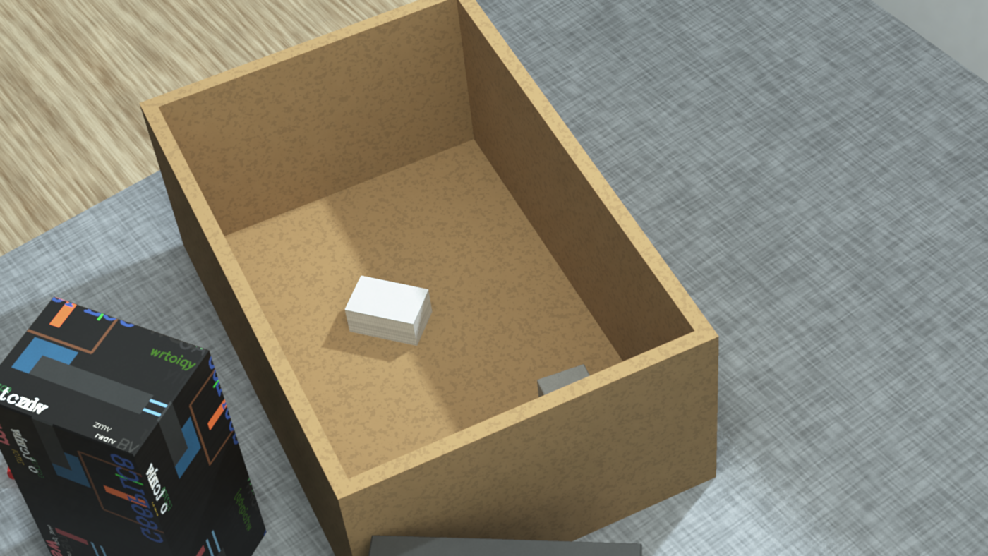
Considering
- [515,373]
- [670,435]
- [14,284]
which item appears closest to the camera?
[670,435]

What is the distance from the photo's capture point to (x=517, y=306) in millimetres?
1076

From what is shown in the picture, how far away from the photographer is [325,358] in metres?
1.063

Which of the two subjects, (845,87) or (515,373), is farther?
(845,87)

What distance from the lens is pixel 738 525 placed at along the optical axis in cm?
97.2

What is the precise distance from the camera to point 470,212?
1.127 metres

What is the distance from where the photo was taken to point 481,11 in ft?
3.507

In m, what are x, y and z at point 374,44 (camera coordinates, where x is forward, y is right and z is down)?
(1.077, -0.069, -0.135)

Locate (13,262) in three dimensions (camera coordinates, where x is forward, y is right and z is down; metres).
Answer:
(1.135, -0.293, -0.010)

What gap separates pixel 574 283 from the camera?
3.532 feet

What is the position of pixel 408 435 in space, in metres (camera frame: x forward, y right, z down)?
(1.023, -0.047, 0.087)

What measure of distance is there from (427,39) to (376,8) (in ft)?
3.789

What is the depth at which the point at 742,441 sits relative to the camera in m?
1.006

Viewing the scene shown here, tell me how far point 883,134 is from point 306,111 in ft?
1.161

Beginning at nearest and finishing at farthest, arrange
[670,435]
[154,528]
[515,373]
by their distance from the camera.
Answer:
1. [154,528]
2. [670,435]
3. [515,373]

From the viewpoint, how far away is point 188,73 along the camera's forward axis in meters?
2.180

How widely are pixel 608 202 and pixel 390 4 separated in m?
1.312

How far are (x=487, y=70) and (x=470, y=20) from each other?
0.098 feet

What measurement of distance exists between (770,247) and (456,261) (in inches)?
7.28

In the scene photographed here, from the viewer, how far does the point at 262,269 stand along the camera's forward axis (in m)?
1.111

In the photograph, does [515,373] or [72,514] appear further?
[515,373]

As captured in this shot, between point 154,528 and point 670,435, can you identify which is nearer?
point 154,528

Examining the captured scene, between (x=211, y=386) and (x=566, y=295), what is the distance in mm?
265
